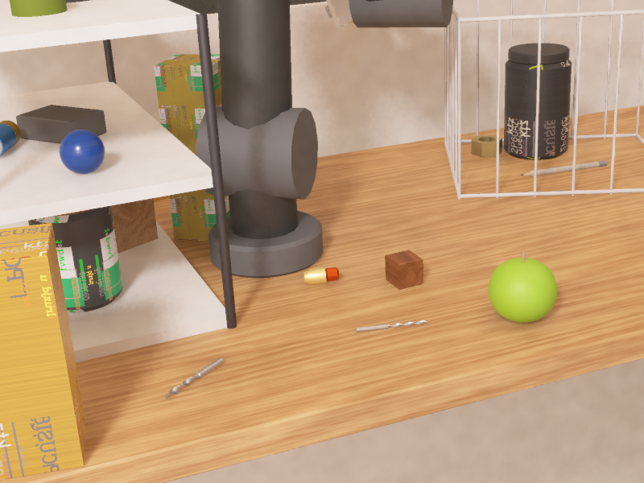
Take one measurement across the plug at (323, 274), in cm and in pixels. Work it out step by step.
Physical span ≈ 3.5 cm
Edges: (303, 277), (338, 273)
Span in the image = √((338 − 303)² + (277 − 273)²) = 35 px
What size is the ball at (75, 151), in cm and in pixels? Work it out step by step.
Physical span ≈ 3.9 cm
Edges: (59, 151), (105, 151)
Span in the image = 105 − 59 = 46 px
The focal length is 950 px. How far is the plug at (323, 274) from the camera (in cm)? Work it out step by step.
Depth = focal length × physical span ÷ span in the image = 950 × 3.5 ÷ 35 = 95.0 cm
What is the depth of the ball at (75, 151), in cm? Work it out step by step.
Depth = focal length × physical span ÷ span in the image = 950 × 3.9 ÷ 46 = 80.5 cm
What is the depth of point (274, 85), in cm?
95.7
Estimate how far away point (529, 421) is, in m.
1.850
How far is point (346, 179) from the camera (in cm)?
128.7
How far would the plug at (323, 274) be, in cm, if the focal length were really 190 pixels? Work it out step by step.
Depth = focal length × physical span ÷ span in the image = 190 × 3.5 ÷ 35 = 19.0 cm
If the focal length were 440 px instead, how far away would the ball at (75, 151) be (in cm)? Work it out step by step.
Depth = focal length × physical span ÷ span in the image = 440 × 3.9 ÷ 46 = 37.3 cm
